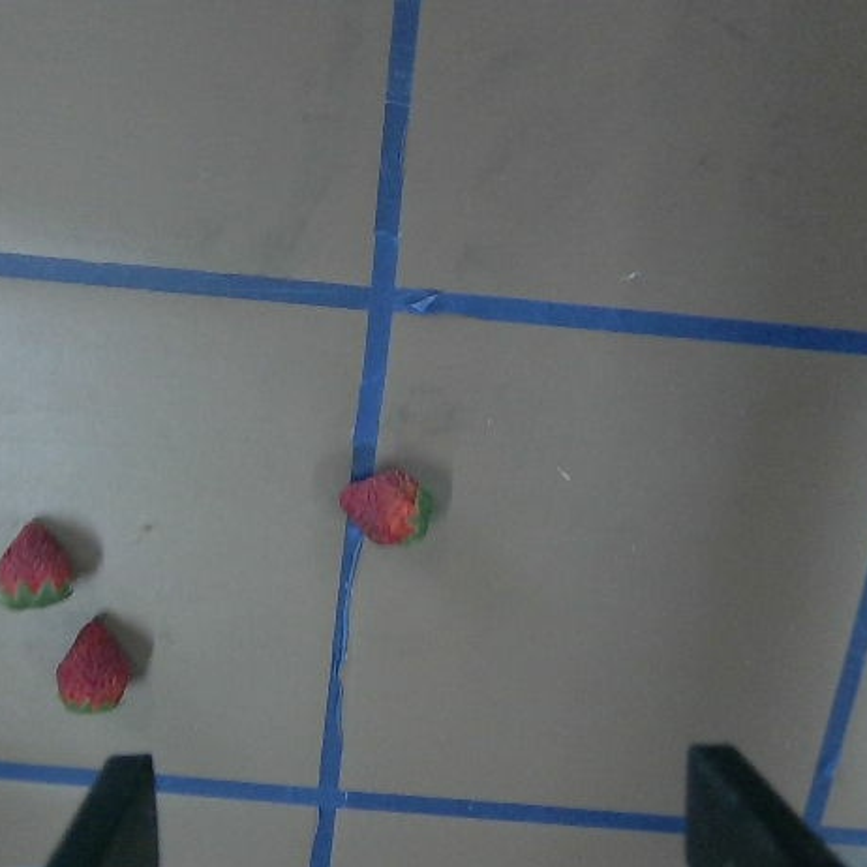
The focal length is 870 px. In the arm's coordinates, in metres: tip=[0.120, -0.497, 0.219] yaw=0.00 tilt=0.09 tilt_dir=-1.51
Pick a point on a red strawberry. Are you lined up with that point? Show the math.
Red strawberry: pixel (387, 505)
Going straight down, the gripper lands at: (380, 499)
Gap right in the picture ~ 0.002 m
Gap up in the picture ~ -0.002 m
Picture right, in the arm's axes = (cos(yaw), sin(yaw)) = (cos(0.00), sin(0.00)) = (1.000, 0.000)
Picture up, in the arm's axes = (-sin(yaw), cos(yaw)) = (0.000, 1.000)
Move = gap right * picture right + gap up * picture up = 0.002 * (1.000, 0.000) + (-0.002) * (0.000, 1.000) = (0.002, -0.002) m
New position = tip + move = (0.120, -0.497) + (0.002, -0.002) = (0.122, -0.499) m
Length of the move = sqrt(0.002**2 + (-0.002)**2) = 0.003 m
Lined up (within 0.02 m)? 0.003 < 0.02, so yes
